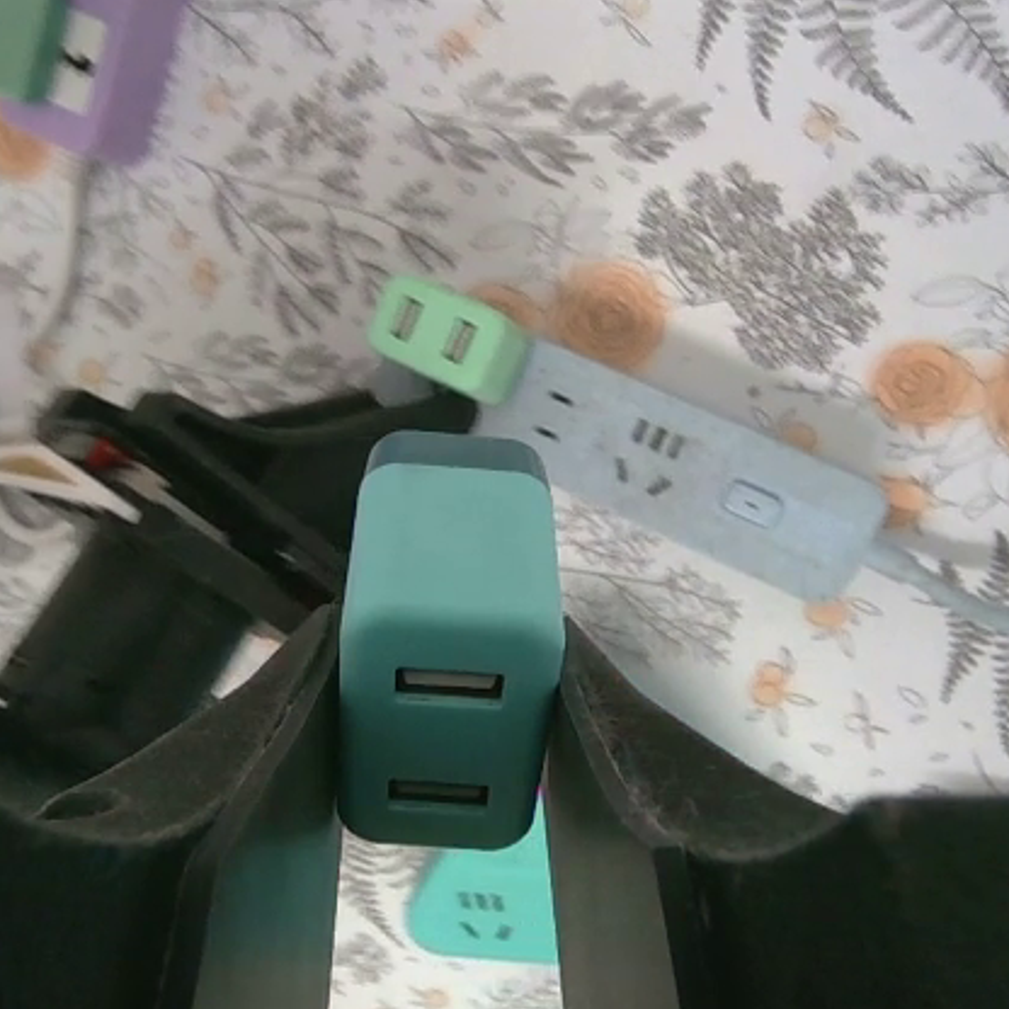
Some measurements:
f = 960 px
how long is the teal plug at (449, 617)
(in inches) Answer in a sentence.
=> The longest visible dimension of the teal plug at (449, 617) is 2.3 inches.
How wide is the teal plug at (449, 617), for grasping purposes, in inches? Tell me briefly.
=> The width of the teal plug at (449, 617) is 1.0 inches.
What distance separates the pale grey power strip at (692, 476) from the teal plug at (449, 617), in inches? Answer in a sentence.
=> The pale grey power strip at (692, 476) and the teal plug at (449, 617) sit about 8.6 inches from each other.
